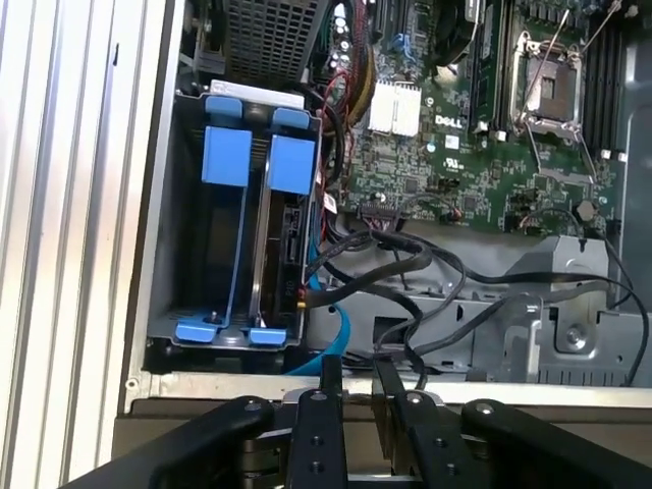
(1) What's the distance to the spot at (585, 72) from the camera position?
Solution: about 39.5 cm
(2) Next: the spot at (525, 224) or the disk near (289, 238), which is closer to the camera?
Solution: the disk near (289, 238)
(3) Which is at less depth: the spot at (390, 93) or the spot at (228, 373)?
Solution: the spot at (228, 373)
